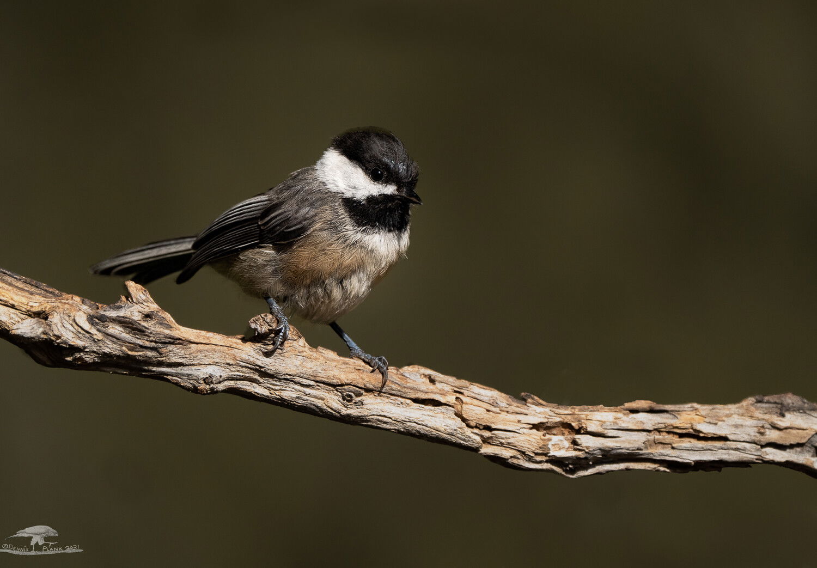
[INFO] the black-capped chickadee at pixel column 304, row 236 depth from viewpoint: 28.0cm
